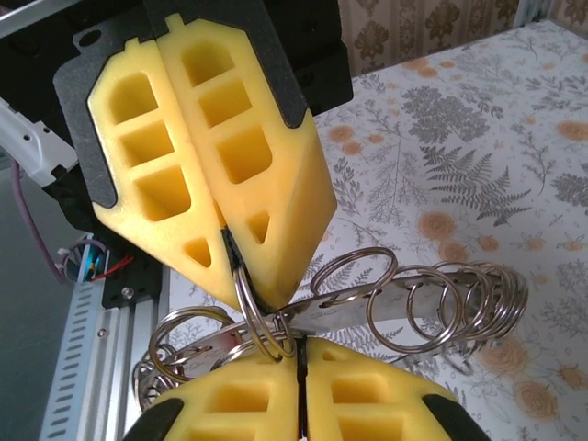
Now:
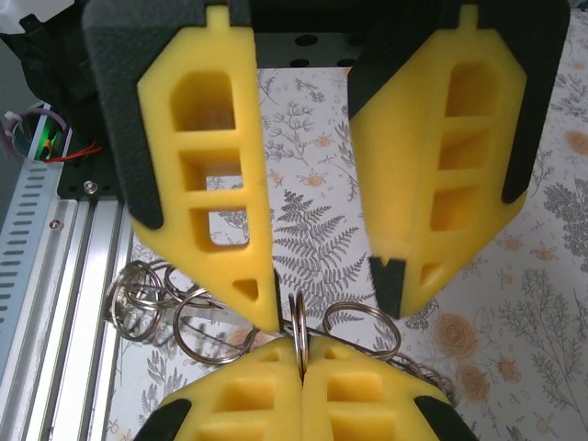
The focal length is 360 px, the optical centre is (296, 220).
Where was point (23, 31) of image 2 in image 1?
[55, 179]
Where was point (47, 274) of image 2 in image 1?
[99, 379]
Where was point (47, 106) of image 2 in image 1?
[89, 236]
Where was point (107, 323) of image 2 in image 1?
hidden
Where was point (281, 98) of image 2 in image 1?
hidden
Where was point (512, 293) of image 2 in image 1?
[550, 293]
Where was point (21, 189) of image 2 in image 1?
[74, 310]
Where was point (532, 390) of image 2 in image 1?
out of view
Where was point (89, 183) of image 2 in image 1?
[126, 289]
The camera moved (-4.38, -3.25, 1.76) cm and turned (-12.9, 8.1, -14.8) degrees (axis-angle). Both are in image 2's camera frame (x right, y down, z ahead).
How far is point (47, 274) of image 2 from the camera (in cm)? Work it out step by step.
Match in image 1: (99, 379)
Lens distortion: small
Corrected for the turn = (99, 379) rotated by (12.9, -8.1, 14.8) degrees = (15, 238)
Shift in y = 238 - 274 = -36 px
Pixels from centre = 238 - 220 = 18 px
Depth = (focal length × move down - pixels from centre × move ahead) / shift = (360 × (-3.25) - 18 × 1.76) / (-36) = (-1170 - 31.68) / (-36) = -1201.68 / (-36) = 33.4 cm
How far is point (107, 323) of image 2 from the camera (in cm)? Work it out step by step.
Match in image 1: hidden, so can't triangulate
Depth by eye ≈ 32.5 cm
